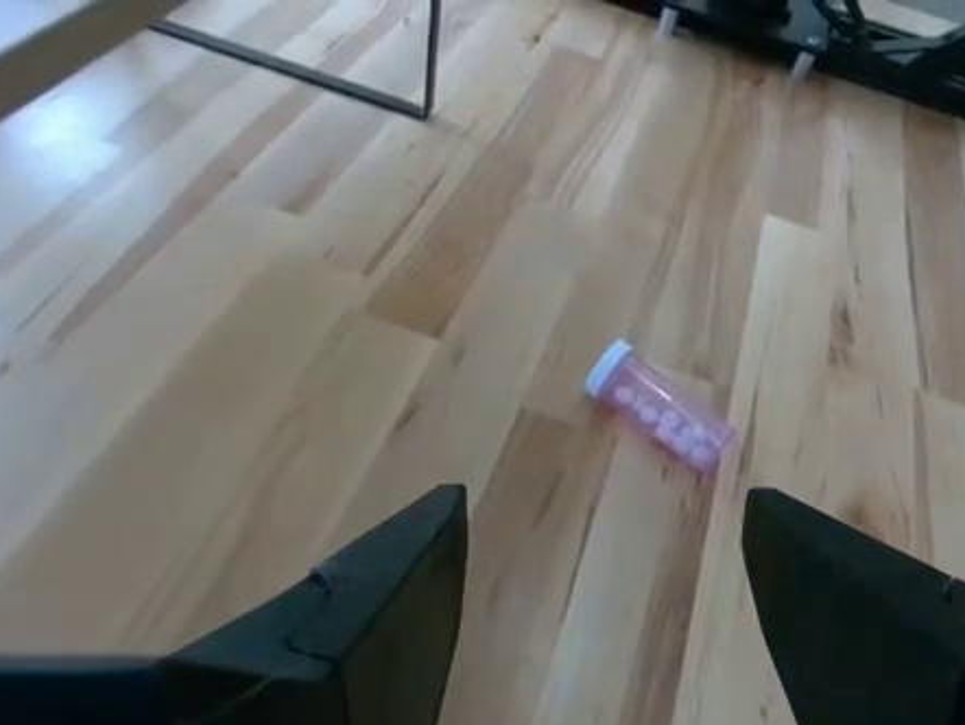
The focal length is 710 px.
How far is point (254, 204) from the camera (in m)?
0.345
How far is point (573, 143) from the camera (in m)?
0.422
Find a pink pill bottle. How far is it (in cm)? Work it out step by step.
Pixel: (625, 383)
Endpoints: (599, 361), (720, 459)
Apparent size = sqrt((720 - 599)^2 + (459 - 361)^2) = 156 px
Real size: about 6.5 cm
Distance from the camera = focal length * real size / apparent size = 710 * 6.5 / 156 = 29.6 cm
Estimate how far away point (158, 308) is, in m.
0.297
